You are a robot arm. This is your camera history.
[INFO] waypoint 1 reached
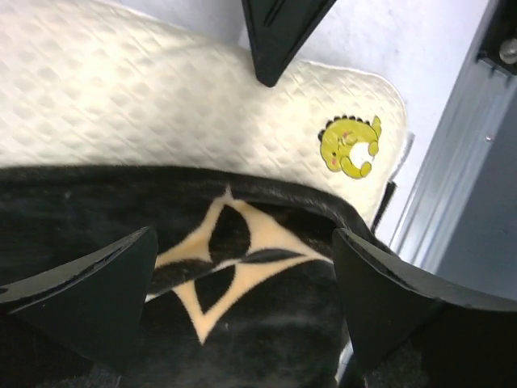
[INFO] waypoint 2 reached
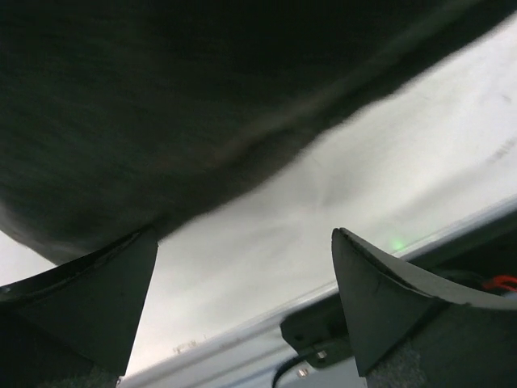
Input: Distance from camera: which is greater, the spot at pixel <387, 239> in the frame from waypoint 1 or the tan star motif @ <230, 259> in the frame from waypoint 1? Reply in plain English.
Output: Probably the spot at pixel <387, 239> in the frame from waypoint 1.
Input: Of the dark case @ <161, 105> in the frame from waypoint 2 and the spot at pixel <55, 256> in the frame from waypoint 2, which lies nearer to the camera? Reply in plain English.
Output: It looks like the dark case @ <161, 105> in the frame from waypoint 2 is nearer.
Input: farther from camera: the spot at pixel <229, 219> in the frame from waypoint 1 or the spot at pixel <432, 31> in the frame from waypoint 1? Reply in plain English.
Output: My answer is the spot at pixel <432, 31> in the frame from waypoint 1.
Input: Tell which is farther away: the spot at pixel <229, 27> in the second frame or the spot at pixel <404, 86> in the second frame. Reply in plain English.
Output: the spot at pixel <404, 86> in the second frame
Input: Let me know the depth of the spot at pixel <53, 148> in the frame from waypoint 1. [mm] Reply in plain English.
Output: That's 201 millimeters.
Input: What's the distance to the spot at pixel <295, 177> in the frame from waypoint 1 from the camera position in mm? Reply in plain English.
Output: The depth is 241 millimeters.
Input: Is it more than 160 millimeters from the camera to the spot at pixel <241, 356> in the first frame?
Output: yes
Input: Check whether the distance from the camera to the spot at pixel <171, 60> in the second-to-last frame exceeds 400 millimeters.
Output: no
